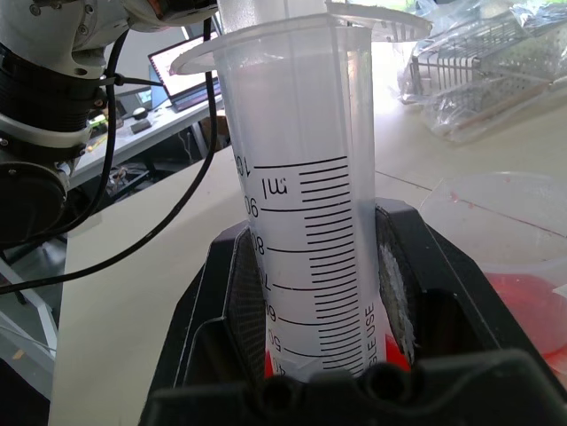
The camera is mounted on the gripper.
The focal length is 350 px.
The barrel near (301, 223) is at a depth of 8 cm.
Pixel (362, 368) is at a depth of 9 cm.
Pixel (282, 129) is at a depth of 7 cm.
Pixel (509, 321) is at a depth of 6 cm.
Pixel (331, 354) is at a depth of 9 cm.
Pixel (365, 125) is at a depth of 8 cm.
